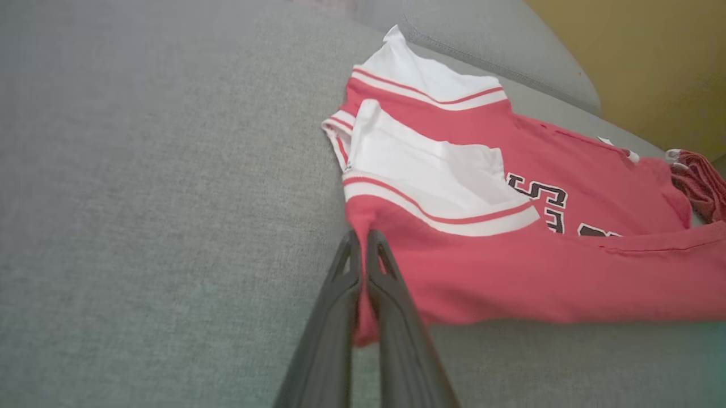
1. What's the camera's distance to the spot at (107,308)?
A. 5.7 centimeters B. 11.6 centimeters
B
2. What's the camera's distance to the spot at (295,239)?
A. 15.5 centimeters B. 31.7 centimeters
A
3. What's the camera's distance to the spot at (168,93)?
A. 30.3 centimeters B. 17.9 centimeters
B
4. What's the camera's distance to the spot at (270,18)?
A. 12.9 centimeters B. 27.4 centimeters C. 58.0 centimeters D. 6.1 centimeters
B
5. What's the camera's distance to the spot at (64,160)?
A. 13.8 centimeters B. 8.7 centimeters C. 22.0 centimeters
A
